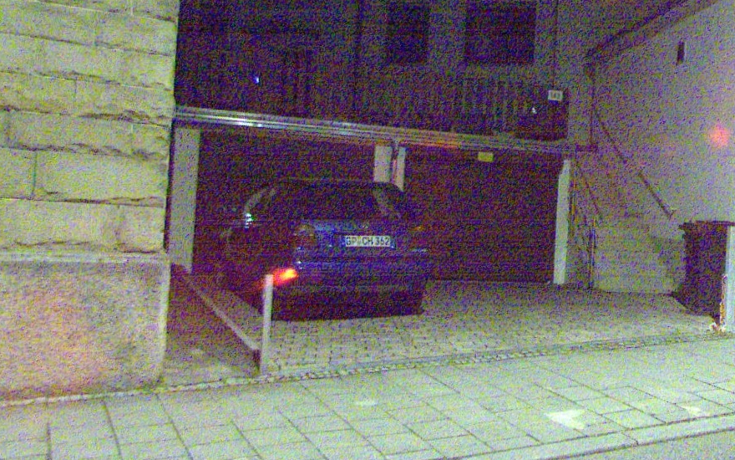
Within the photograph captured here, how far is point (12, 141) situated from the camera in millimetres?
5779

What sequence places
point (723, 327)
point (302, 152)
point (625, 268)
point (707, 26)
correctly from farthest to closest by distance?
point (302, 152)
point (625, 268)
point (707, 26)
point (723, 327)

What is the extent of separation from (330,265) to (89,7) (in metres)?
3.31

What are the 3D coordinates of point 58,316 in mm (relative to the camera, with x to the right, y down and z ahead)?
(-1932, 527, 5870)

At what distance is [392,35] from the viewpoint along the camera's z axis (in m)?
22.3

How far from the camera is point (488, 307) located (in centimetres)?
907

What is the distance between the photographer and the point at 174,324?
321 inches

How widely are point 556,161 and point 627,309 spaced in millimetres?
4755

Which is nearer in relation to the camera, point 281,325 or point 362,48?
point 281,325

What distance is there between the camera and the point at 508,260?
43.8 ft

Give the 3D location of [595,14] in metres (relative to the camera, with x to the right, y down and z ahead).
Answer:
(4.78, -4.36, 16.62)

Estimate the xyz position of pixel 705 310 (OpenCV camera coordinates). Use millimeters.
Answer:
(3700, 877, 8589)

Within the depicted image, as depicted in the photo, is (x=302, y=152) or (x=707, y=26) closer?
(x=707, y=26)

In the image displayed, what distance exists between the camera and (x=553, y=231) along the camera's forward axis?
1352 cm

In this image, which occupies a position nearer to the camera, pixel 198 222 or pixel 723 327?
pixel 723 327

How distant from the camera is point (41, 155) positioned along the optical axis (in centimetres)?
579

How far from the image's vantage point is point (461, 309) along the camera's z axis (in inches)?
355

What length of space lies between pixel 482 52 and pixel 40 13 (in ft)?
45.3

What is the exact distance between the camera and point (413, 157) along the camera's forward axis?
13.1 m

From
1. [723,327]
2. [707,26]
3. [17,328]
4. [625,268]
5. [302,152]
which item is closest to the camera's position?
[17,328]

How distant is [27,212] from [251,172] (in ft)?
23.0

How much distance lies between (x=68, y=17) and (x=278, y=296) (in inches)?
135

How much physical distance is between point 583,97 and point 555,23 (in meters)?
1.65
